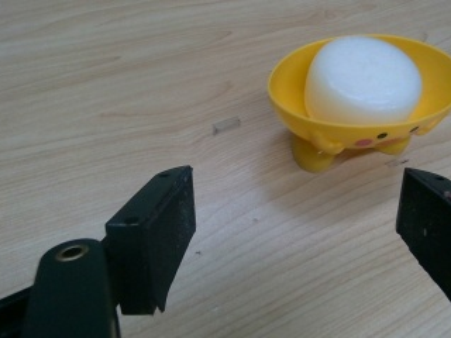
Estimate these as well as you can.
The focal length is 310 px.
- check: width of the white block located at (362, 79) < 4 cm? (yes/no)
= No.
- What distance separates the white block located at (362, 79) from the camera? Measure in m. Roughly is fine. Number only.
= 0.17
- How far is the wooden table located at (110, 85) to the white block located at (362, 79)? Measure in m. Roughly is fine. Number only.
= 0.18
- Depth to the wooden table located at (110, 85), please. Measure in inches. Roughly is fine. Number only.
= 9
